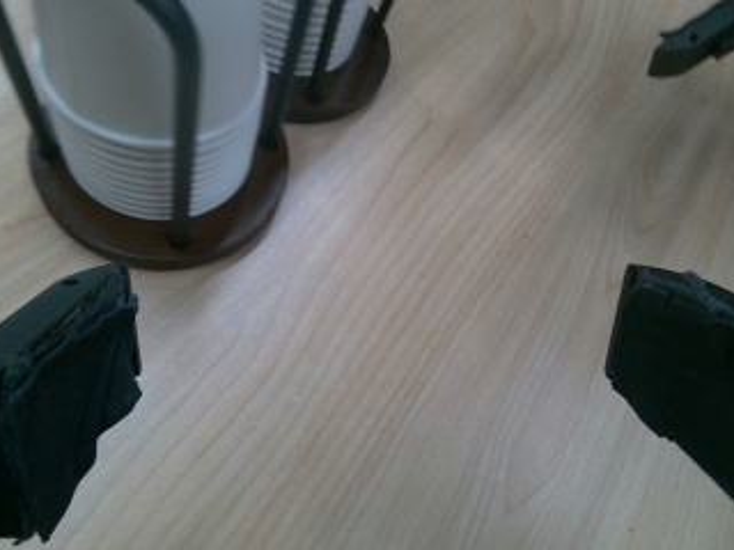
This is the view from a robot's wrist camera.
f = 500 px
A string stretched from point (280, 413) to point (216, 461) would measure 0.03 m.
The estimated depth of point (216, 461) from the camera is 0.17 m.
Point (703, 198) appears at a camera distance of 0.32 m.
